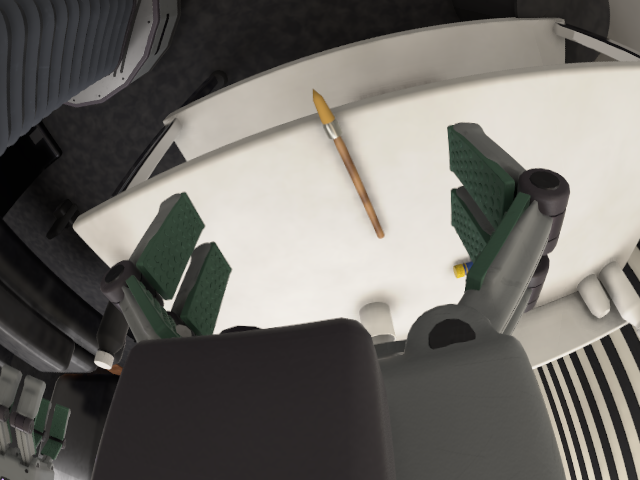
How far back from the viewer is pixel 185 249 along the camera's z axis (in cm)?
12.2

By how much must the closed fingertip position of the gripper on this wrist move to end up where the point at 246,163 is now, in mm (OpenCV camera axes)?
(-83, -70, 199)

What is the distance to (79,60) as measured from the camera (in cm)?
47.4

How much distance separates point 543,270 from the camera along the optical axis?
0.272 feet

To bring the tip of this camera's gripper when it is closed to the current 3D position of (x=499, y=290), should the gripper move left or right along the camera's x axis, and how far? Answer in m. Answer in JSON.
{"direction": "right", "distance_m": 0.035}

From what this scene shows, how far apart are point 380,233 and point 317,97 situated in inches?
7.90

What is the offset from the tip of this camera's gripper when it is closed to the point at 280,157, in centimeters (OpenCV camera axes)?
(-4.5, -7.5, 19.7)

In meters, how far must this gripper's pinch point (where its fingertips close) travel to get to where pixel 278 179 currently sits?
0.229

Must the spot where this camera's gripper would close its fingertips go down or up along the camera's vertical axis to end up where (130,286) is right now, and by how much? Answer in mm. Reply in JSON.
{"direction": "down", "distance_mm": 30}

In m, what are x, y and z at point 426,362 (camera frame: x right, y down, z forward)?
(0.016, 0.019, 0.044)

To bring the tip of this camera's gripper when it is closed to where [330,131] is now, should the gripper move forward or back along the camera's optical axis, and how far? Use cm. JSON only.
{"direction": "forward", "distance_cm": 16.3}

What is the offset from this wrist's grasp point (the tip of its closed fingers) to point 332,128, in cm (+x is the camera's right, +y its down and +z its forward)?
(1.1, -9.5, 16.0)

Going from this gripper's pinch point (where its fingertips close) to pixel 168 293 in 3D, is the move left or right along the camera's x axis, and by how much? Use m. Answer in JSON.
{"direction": "left", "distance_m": 0.058}

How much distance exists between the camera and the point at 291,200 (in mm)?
374

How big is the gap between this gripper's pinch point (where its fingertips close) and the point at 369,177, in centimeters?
23.6

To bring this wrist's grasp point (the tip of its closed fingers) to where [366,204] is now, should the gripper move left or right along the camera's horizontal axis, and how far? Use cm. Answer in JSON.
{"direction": "right", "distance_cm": 5.4}

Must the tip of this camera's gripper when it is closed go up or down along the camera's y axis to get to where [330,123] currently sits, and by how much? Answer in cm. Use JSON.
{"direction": "up", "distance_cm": 9.9}

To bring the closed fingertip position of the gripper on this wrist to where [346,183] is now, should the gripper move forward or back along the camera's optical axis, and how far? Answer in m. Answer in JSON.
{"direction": "forward", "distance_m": 0.226}
